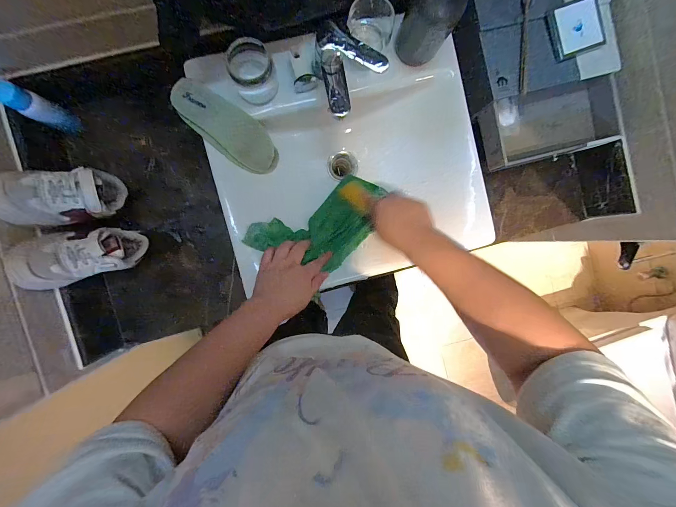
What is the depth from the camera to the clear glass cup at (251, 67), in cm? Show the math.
Edges: (236, 39), (269, 102)
True span parallel to the image plane ≈ 11.1 cm
Apparent span = √((269 − 236)² + (102 − 39)²) = 71 px
Focal length ≈ 300 px
Depth = focal length × true span ÷ apparent span = 300 × 11.1 ÷ 71 = 46.9 cm
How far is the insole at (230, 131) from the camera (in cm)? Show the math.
Edges: (171, 89), (277, 164)
True span parallel to the image plane ≈ 22.0 cm
Apparent span = √((277 − 171)² + (164 − 89)²) = 130 px
Depth = focal length × true span ÷ apparent span = 300 × 22.0 ÷ 130 = 50.8 cm
